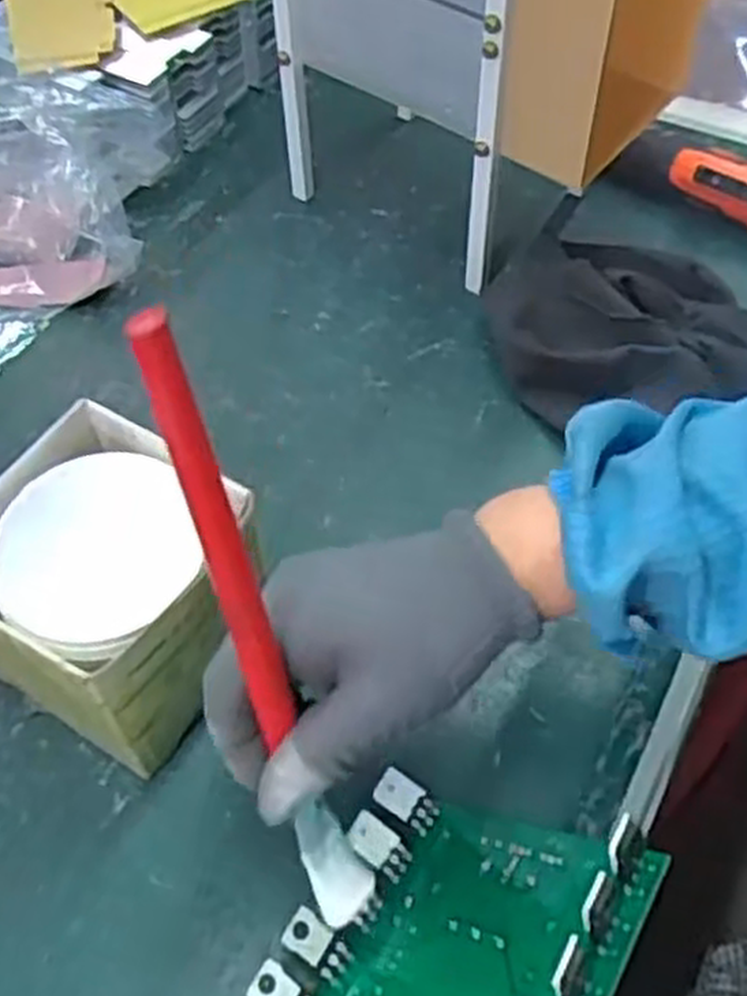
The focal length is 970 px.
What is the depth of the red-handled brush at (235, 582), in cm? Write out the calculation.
Opposite edges: (149, 308), (353, 919)
True size parallel to the image plane ≈ 22.2 cm
Size in pixels = √((353 − 149)² + (919 − 308)²) = 644 px
Depth = focal length × true size / size in pixels = 970 × 22.2 / 644 = 33.4 cm
